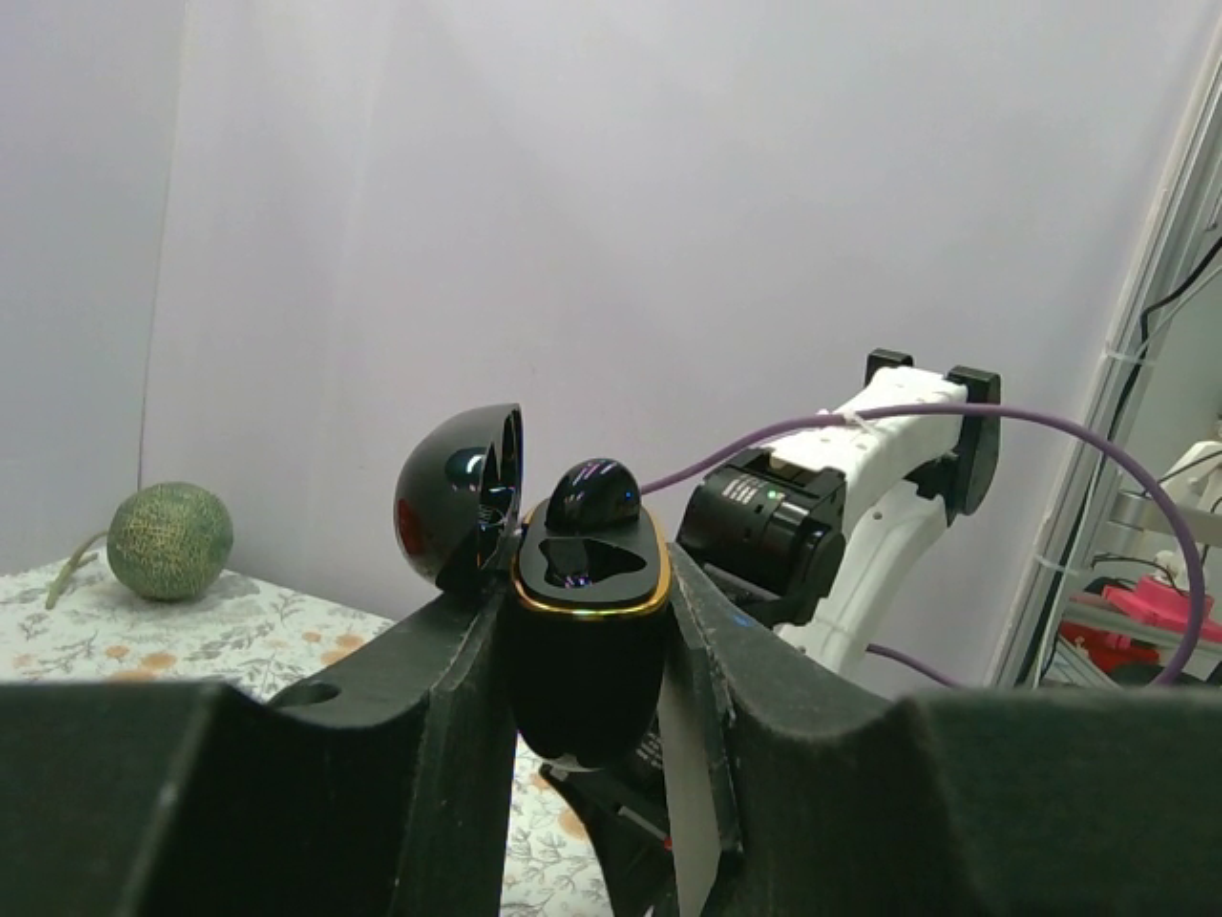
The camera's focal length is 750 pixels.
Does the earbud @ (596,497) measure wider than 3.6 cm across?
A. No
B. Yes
A.
